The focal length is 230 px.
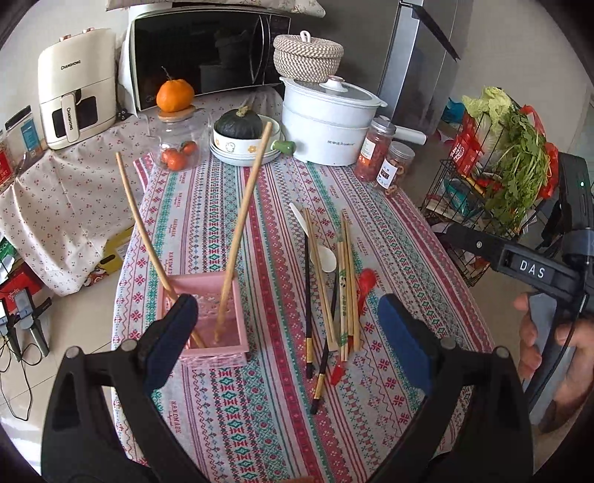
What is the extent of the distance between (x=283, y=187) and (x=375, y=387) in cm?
37.8

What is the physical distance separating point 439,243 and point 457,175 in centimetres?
20.9

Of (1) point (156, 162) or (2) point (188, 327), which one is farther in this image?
(1) point (156, 162)

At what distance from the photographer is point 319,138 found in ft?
1.483

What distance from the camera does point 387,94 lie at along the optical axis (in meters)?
0.551

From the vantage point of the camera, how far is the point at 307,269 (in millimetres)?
327

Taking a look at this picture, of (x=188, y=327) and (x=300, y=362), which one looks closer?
(x=188, y=327)

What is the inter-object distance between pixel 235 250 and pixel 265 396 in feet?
0.559

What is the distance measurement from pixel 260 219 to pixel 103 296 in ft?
1.911

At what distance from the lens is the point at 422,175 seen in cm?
123.3

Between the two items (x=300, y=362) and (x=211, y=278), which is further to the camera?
(x=300, y=362)

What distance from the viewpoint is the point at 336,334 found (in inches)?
10.39

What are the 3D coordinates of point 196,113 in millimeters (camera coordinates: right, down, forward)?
(-195, -258, 417)

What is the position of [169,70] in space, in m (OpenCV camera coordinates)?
(-0.274, -0.379, 0.378)

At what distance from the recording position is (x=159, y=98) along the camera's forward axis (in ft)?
1.122

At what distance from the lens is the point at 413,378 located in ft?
0.198

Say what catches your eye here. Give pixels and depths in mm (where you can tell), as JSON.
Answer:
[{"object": "pink perforated basket", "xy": [219, 327]}, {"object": "red spoon", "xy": [362, 282], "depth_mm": 318}, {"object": "white spoon", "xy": [325, 256], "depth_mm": 333}, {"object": "white pot", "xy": [326, 127], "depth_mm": 428}, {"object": "squash", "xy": [237, 124], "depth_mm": 415}]

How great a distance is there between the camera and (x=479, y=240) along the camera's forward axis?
0.428 ft
